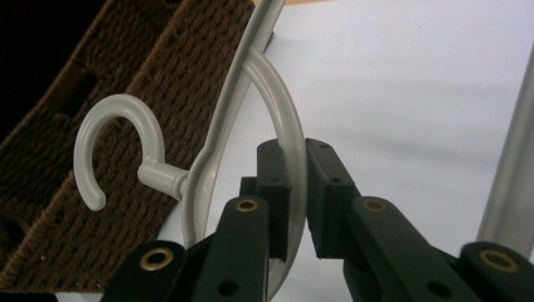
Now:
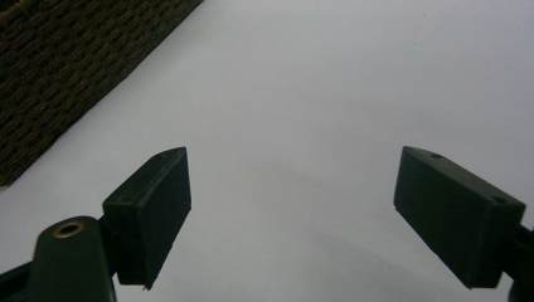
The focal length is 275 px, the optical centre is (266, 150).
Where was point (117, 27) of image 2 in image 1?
[197, 103]
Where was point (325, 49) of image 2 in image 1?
[479, 116]
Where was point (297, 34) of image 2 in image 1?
[425, 91]
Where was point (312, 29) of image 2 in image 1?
[446, 83]
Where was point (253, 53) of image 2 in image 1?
[371, 120]
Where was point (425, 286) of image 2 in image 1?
out of view
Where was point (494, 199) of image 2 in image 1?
on the gripper
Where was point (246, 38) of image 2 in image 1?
[351, 96]
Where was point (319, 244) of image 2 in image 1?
out of view
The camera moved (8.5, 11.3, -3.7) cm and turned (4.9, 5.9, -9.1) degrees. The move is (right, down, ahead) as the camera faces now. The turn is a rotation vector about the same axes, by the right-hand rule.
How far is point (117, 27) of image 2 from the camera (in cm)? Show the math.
Same point in image 1: (197, 103)
Lens distortion: small
With the camera's turn undone = (197, 103) rotated by (-4.9, -5.9, 9.1) degrees = (174, 113)
Parallax in y = 113 − 27 = 86 px
Pixels from centre = 113 − 150 = -37 px
Depth = (focal length × move down − pixels from centre × move ahead) / parallax = (275 × 11.3 − (-37) × (-3.7)) / 86 = (3107.5 − 136.9) / 86 = 2970.6 / 86 = 34.5 cm
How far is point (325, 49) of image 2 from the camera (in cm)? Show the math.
Same point in image 1: (479, 116)
Lens distortion: small
With the camera's turn undone = (479, 116) rotated by (-4.9, -5.9, 9.1) degrees = (437, 171)
Parallax in y = 171 − 49 = 122 px
Pixels from centre = 171 − 150 = 21 px
Depth = (focal length × move down − pixels from centre × move ahead) / parallax = (275 × 11.3 − 21 × (-3.7)) / 122 = (3107.5 − (-77.7)) / 122 = 3185.2 / 122 = 26.1 cm
